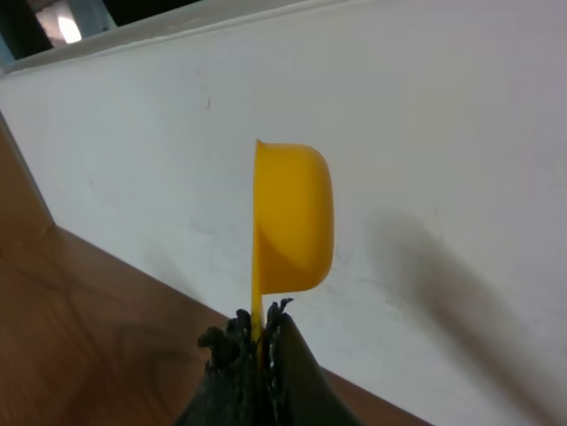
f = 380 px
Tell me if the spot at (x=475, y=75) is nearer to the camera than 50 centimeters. yes
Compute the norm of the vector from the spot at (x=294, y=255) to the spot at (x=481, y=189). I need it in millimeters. about 180 millimeters
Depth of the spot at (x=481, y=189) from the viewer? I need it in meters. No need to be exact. about 0.24 meters
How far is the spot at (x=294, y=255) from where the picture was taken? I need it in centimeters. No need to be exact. about 10 centimeters
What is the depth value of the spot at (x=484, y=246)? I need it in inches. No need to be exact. about 10 inches
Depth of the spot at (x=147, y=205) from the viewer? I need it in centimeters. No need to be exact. about 53 centimeters
